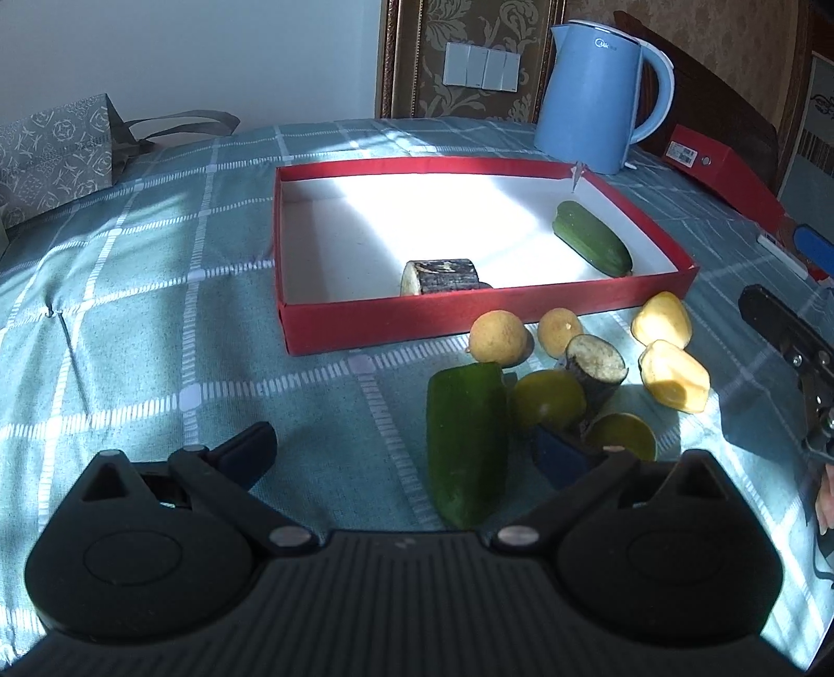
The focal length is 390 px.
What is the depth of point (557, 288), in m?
0.204
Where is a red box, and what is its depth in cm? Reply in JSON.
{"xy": [317, 231], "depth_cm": 27.7}
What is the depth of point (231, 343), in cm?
19.5
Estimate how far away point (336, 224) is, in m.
0.285
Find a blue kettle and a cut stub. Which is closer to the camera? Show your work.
Blue kettle: at (589, 107), depth ≈ 44.3 cm
Cut stub: at (436, 276), depth ≈ 19.3 cm
Depths: 19.3 < 44.3
Answer: cut stub
